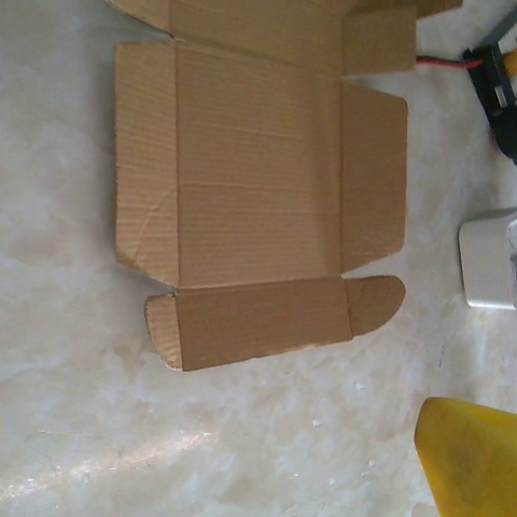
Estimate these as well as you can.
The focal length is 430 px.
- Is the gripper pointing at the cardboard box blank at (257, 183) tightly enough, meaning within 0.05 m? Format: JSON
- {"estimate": true}
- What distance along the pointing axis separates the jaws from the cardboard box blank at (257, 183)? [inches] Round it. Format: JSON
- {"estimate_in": 8}
